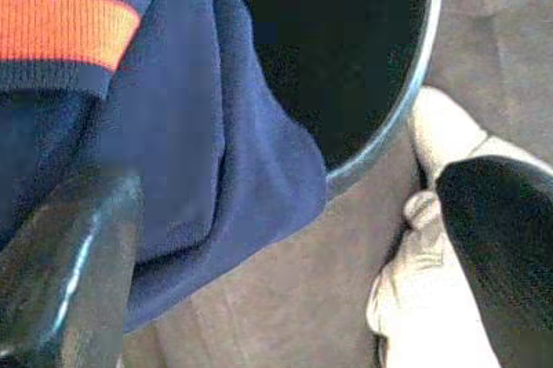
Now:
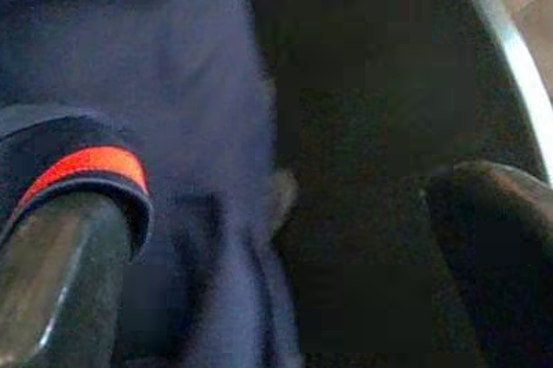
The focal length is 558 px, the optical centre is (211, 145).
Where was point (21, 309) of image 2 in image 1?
on the gripper
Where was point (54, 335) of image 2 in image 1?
on the gripper
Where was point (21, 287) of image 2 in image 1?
on the gripper
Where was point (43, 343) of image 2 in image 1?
on the gripper
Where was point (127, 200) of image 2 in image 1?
on the gripper
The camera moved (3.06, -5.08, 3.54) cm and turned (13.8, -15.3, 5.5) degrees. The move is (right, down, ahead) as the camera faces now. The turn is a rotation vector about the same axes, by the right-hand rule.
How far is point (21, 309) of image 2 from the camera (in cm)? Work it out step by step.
In image 1: it moves with the camera, so can't triangulate
Estimated depth ≈ 6.0 cm
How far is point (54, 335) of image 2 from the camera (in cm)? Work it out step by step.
In image 1: it moves with the camera, so can't triangulate
Estimated depth ≈ 6.0 cm
